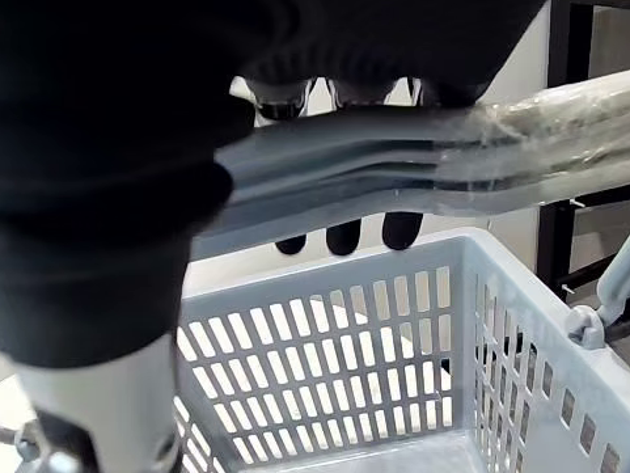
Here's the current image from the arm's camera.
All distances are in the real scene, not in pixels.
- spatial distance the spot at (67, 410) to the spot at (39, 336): 0.02 m
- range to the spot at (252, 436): 0.32 m
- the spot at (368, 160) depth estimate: 0.09 m
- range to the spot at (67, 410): 0.06 m
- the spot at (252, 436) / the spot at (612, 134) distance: 0.33 m
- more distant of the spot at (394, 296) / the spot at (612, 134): The spot at (394, 296)
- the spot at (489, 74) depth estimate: 0.08 m
